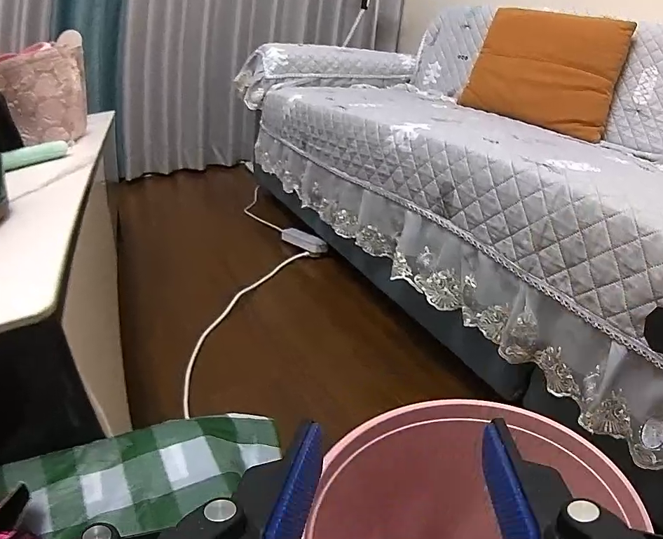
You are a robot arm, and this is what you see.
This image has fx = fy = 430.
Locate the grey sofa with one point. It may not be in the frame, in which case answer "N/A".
(546, 214)

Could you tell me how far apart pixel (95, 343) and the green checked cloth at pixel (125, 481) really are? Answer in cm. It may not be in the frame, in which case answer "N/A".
15.0

